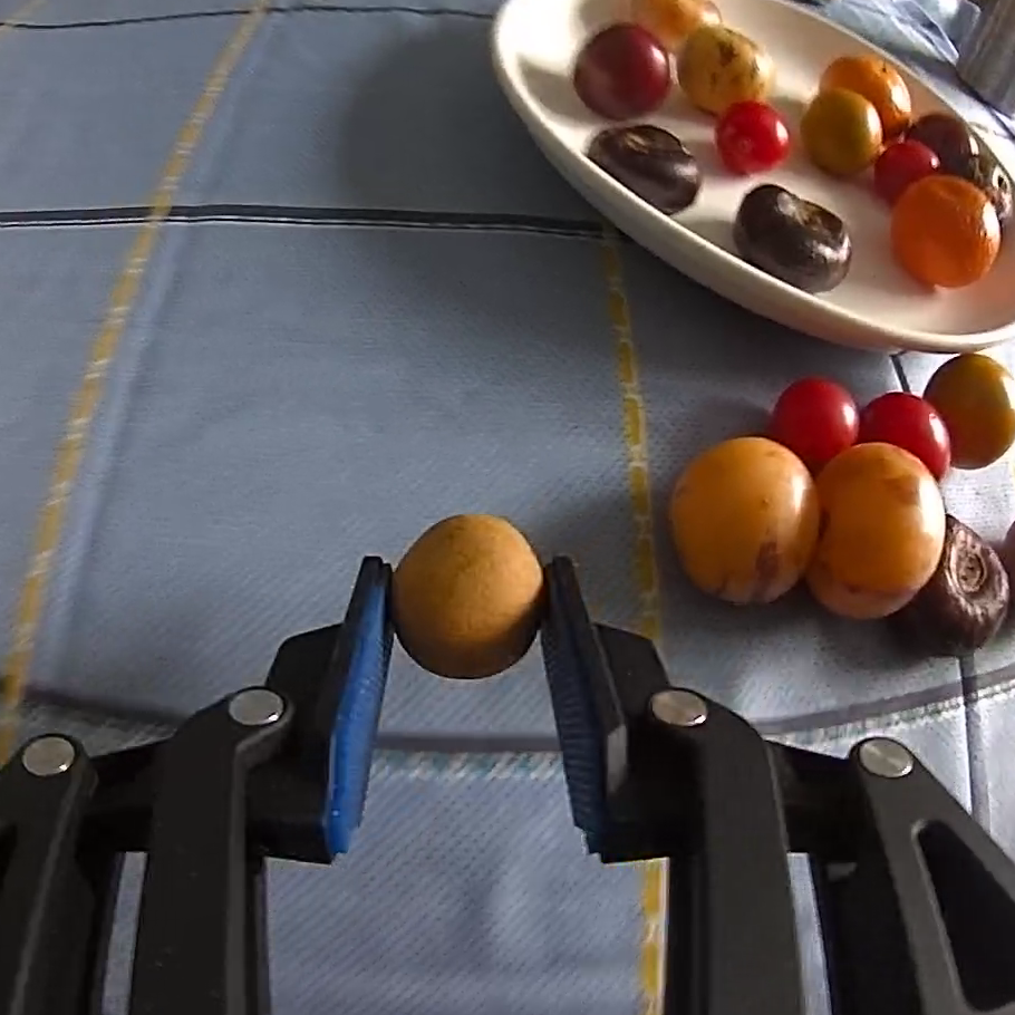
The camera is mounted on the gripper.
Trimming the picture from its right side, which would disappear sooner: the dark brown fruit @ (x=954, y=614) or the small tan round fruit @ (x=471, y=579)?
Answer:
The dark brown fruit
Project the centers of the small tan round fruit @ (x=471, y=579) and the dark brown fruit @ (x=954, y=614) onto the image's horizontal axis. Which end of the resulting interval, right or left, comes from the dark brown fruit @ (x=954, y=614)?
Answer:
Right
